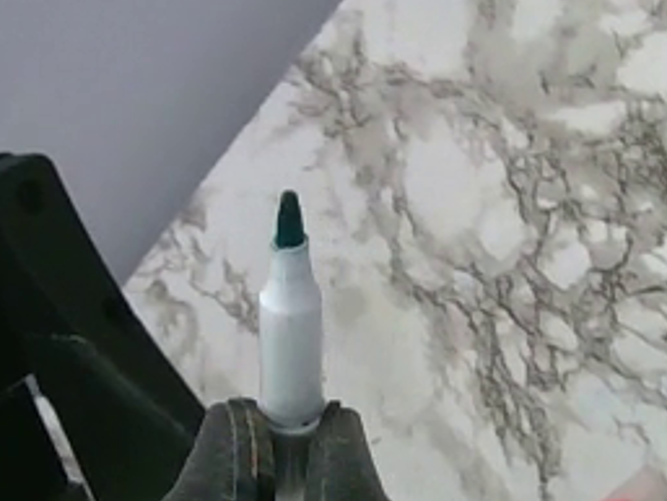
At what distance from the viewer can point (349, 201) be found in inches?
21.84

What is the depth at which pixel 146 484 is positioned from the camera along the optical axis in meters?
0.228

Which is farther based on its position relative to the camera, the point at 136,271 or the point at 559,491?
the point at 136,271

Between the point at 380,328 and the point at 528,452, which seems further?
the point at 380,328

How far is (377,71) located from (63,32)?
20.3 cm

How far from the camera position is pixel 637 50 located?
45.4cm

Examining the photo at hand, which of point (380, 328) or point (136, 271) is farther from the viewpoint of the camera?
point (136, 271)

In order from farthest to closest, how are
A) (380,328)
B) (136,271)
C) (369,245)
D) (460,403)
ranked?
(136,271) > (369,245) > (380,328) > (460,403)

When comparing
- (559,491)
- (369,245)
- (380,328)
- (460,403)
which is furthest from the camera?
(369,245)

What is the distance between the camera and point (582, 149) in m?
0.452

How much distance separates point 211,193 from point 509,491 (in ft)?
1.087

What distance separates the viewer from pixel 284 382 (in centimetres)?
13.0

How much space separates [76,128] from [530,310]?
36.6 centimetres

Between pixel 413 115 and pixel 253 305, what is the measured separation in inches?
5.42

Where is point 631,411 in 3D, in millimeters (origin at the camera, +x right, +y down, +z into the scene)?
(111, 60, 374)

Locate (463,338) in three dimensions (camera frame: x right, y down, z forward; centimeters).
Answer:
(5.8, 3.9, 45.0)

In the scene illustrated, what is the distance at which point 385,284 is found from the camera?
0.504 m

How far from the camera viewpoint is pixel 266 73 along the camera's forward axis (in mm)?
707

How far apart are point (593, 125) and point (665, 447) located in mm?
157

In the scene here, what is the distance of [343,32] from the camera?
63.4 cm

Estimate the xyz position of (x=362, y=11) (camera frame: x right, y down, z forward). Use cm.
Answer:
(1.8, -14.6, 63.0)

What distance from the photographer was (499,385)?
42.4 centimetres
